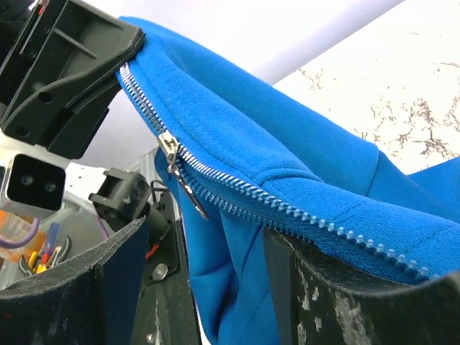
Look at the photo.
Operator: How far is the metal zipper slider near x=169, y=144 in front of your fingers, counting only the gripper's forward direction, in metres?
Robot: 0.018 m
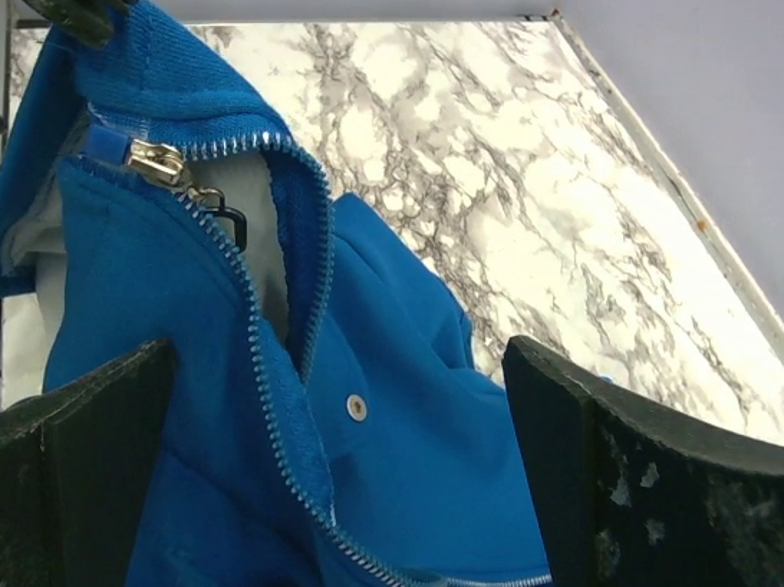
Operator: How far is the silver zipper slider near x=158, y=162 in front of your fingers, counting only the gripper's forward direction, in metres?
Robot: 0.016 m
